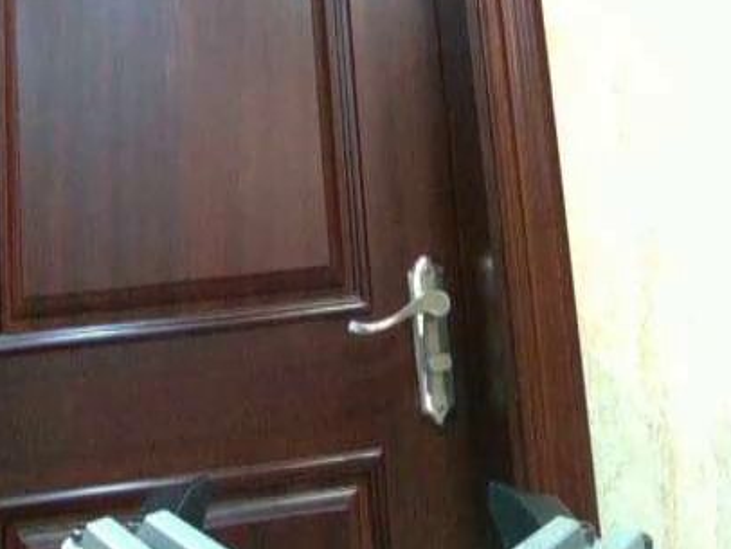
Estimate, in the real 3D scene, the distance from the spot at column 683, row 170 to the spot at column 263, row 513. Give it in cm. 54.0 cm
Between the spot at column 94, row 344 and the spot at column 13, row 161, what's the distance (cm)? 19.0 cm
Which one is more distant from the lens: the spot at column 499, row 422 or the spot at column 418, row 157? the spot at column 418, row 157
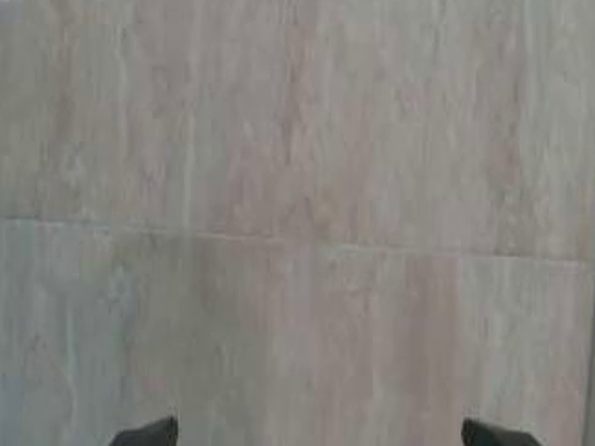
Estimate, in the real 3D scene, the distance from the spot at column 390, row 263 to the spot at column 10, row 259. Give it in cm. 26.0 cm
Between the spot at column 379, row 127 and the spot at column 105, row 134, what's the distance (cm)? 18.7 cm
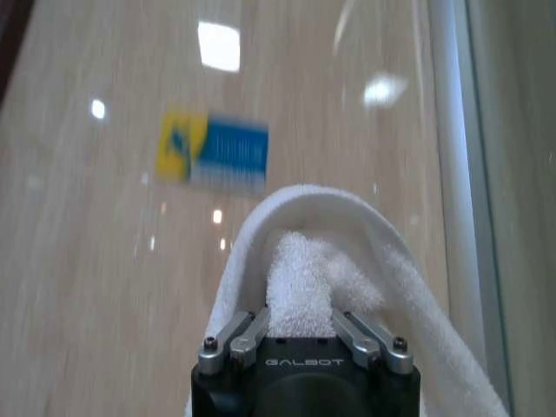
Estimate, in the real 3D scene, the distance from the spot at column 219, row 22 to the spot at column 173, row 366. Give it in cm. 29.4 cm
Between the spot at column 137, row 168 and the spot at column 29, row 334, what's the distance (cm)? 14.4 cm
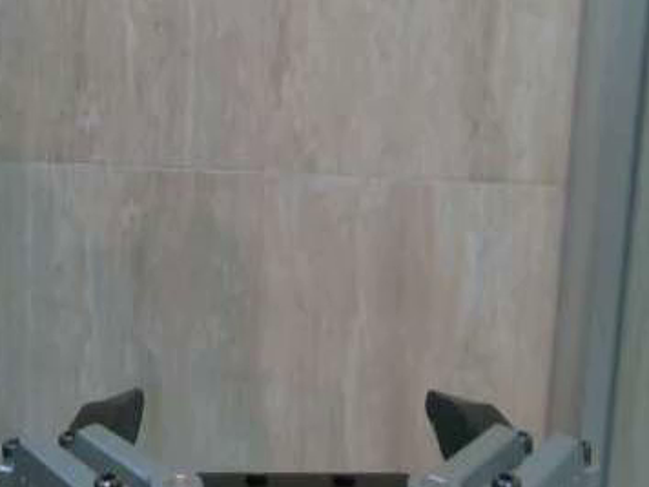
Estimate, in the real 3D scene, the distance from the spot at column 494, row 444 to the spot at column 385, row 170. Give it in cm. 32.4 cm
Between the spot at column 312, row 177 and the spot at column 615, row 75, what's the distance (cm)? 23.6 cm
